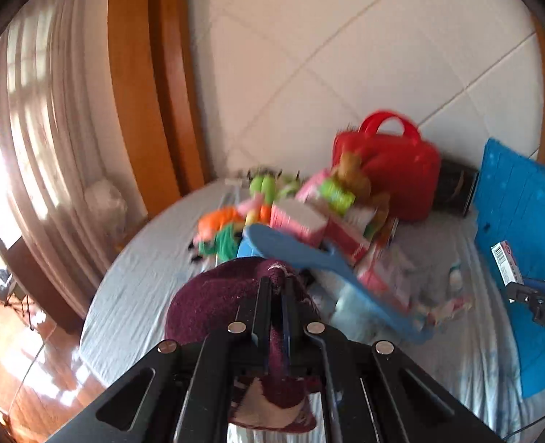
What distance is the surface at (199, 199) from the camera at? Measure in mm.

About 749 millimeters.

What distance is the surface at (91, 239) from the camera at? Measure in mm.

About 975 millimeters.

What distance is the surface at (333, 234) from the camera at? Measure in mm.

About 353 millimeters.

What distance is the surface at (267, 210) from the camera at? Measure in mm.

About 464 millimeters.

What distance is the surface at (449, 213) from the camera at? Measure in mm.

About 552 millimeters.

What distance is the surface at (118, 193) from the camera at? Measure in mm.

About 1108 millimeters.

